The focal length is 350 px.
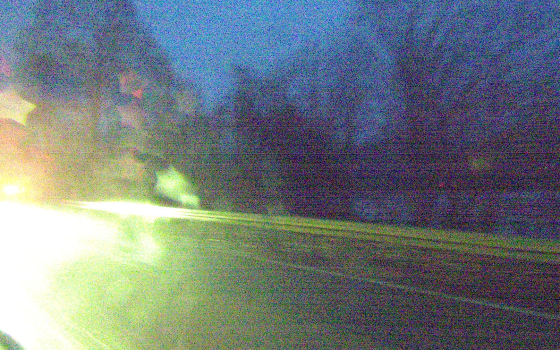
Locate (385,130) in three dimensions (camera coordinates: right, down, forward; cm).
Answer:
(899, -370, 2929)

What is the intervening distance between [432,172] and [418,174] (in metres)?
2.90

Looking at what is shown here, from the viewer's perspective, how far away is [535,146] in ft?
72.5

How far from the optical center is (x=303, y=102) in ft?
6.41

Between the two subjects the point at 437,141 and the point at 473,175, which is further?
the point at 437,141

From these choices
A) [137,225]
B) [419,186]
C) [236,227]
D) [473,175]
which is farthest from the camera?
[419,186]

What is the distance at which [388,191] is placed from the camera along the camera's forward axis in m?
25.6

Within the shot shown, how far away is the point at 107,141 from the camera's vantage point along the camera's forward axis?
1018 inches

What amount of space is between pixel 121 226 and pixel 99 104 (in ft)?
62.8

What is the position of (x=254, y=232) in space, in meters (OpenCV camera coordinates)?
(-0.80, 1.80, 11.15)

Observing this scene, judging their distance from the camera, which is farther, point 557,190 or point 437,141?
point 437,141

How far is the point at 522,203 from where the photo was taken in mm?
20224

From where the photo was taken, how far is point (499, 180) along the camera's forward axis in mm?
23311

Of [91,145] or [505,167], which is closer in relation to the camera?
[505,167]

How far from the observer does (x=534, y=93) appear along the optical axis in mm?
23836

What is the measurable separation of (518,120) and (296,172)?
24.7 m

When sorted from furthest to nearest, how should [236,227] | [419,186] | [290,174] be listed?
[290,174] → [419,186] → [236,227]

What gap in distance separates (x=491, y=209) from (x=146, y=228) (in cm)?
2301

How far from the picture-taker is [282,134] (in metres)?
47.1

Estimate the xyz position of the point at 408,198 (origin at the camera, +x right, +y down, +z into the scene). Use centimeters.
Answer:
(1058, 190, 2814)

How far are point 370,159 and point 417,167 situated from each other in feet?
31.1

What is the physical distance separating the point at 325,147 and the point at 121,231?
99.7ft

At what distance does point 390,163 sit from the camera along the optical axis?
25.7 metres
